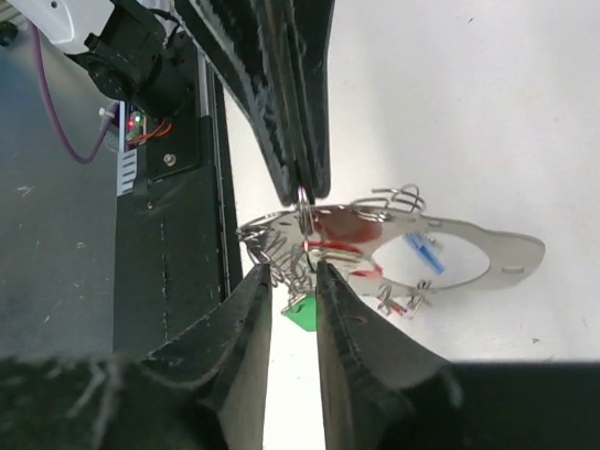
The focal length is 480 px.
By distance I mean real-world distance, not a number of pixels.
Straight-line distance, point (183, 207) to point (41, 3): 226 mm.
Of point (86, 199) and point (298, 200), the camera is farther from point (86, 199).
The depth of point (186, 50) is 583 mm.
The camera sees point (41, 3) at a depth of 400 mm.
